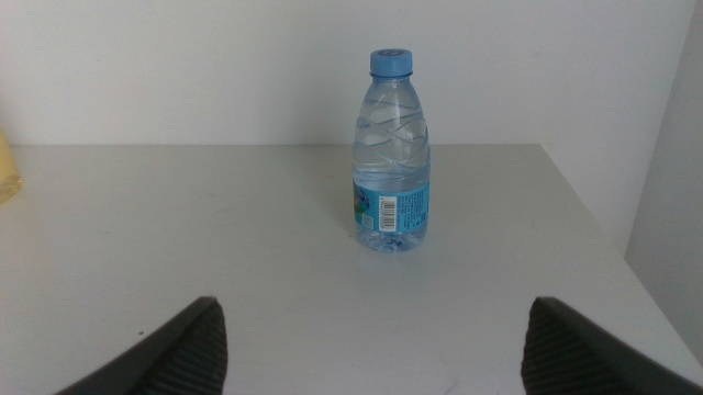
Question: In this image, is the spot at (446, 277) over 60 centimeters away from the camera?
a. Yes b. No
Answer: b.

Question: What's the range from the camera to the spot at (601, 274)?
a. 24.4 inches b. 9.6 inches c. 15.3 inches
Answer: c.

